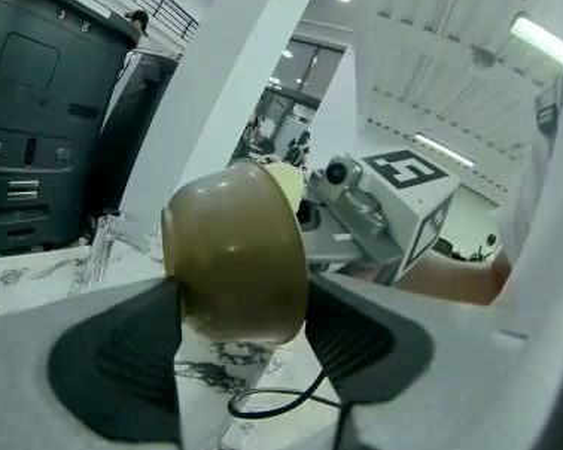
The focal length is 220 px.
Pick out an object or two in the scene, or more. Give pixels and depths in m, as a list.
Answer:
- bowl (233, 254): 0.086 m

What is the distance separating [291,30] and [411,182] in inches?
32.11

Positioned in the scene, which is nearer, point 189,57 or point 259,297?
point 259,297

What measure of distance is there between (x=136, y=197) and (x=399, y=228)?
82.4cm

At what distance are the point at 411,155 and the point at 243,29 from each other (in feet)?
2.096

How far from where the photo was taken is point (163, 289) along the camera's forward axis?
0.248 ft

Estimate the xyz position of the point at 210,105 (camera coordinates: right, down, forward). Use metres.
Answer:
(-0.199, -0.341, 0.558)

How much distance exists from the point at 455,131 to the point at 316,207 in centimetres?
491.1

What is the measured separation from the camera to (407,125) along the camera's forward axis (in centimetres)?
431.1

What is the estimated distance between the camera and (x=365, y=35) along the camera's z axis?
1.915m

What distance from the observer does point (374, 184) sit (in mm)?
158

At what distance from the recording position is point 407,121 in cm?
412.6

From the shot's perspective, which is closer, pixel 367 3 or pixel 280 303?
pixel 280 303

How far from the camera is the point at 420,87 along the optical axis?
106.47 inches

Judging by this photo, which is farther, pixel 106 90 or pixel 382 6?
pixel 382 6

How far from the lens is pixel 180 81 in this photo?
0.586m

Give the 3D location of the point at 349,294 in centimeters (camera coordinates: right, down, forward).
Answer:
(2.2, 2.3, 7.5)

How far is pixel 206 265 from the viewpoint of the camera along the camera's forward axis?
8.7 centimetres
